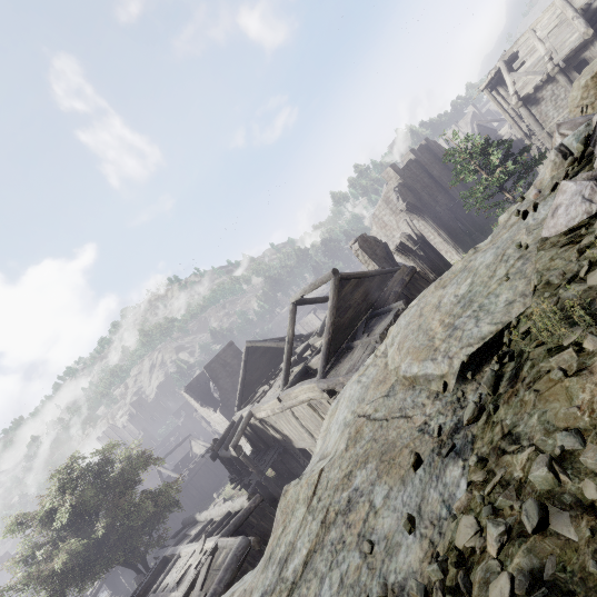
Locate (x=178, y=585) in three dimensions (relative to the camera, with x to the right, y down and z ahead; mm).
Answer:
(-4807, 11594, 14879)

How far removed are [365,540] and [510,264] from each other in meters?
2.80

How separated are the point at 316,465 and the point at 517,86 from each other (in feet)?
100

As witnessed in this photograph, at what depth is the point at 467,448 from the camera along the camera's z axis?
2321 millimetres

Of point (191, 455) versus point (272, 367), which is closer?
point (272, 367)

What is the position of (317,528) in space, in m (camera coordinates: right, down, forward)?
(0.16, 1.80, 2.82)

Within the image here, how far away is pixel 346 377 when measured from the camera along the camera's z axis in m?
13.3

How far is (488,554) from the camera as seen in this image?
62.8 inches

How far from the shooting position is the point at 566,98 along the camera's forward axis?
74.0 feet

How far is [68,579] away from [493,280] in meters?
28.5

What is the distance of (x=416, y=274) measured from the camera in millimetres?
19910

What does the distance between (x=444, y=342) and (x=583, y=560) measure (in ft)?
7.44

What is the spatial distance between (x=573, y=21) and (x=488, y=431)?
30.8 m

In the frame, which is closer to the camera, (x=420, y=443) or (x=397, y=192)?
(x=420, y=443)

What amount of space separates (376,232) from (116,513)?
1287 inches

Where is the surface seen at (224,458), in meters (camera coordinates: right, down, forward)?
(-5.08, 11.06, 25.11)

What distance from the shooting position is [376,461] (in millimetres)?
2893

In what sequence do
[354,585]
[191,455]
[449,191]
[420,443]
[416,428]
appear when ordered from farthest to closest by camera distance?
[191,455]
[449,191]
[416,428]
[420,443]
[354,585]

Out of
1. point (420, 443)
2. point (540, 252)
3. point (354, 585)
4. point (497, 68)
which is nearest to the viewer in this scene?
point (354, 585)

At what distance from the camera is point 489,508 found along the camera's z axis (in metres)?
1.76

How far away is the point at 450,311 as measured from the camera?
376cm

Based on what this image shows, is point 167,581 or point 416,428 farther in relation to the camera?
point 167,581

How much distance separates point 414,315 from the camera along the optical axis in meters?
4.68
